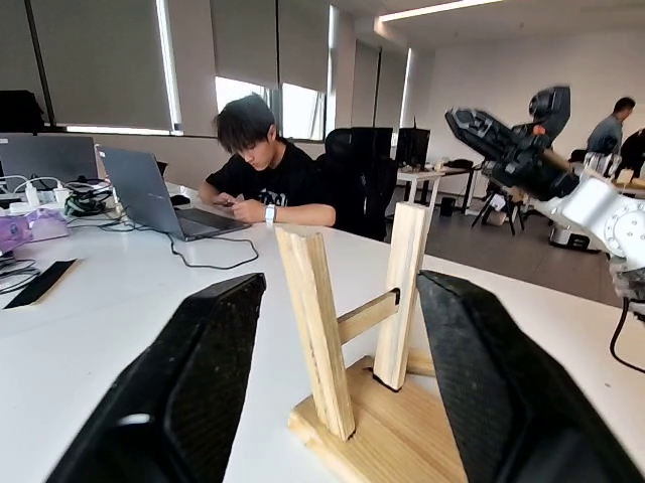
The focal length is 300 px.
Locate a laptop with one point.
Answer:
(151,191)

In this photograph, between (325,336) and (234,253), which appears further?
(234,253)

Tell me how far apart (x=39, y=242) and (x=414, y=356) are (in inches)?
37.31

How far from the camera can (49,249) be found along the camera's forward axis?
29.10 inches

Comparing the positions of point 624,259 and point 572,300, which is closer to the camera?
point 624,259

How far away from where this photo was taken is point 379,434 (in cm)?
30.3

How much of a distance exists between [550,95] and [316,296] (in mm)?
310

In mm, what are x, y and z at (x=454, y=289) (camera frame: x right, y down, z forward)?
(30, 7, 75)

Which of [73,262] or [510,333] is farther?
[73,262]

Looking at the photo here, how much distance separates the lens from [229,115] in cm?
99.3

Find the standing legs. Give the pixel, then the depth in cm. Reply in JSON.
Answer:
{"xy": [311, 321], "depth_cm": 24.8}

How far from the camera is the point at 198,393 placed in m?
0.057

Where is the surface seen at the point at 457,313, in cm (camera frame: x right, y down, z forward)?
(2.9, 1.2, 7.0)

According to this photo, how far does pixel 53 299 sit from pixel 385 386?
1.933ft

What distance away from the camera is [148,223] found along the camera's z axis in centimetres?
88.3

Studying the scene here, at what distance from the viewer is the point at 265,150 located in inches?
41.18

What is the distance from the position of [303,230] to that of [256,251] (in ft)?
1.930

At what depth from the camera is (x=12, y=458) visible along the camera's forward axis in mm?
276

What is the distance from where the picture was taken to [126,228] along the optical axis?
0.909 meters
